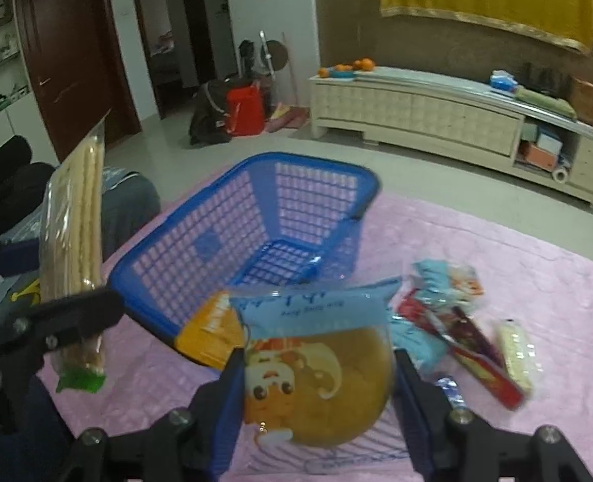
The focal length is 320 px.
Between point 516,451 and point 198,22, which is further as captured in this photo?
point 198,22

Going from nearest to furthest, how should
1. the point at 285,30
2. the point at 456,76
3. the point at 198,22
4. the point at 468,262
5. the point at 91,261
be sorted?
the point at 91,261
the point at 468,262
the point at 456,76
the point at 285,30
the point at 198,22

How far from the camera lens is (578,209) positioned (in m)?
1.090

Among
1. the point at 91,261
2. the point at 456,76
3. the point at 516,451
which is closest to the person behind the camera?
the point at 516,451

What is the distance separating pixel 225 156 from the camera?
176.2 cm

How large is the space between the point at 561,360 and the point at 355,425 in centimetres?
32.7

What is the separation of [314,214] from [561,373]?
360 millimetres

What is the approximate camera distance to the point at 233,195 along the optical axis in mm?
386

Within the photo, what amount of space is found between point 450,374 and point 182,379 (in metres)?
0.274

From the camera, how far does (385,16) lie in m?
1.417

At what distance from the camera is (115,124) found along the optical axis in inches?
95.40

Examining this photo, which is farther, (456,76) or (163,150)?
(163,150)

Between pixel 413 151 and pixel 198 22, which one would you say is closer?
pixel 413 151

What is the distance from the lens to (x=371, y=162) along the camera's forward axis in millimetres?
1496

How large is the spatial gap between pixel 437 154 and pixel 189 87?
3.110 metres

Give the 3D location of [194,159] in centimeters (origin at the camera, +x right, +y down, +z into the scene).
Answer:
(-61.8, -50.1, 180.9)

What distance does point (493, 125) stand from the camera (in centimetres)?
120.4

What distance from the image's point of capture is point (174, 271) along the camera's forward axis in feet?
1.092

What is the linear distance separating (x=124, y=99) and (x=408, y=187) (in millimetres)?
2459

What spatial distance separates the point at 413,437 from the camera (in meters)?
0.070

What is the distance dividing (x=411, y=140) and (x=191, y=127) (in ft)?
4.369

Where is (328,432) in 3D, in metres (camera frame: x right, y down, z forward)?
(0.009, 0.060, 0.086)

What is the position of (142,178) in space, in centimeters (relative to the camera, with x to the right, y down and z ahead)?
(-42.4, -18.0, 79.2)
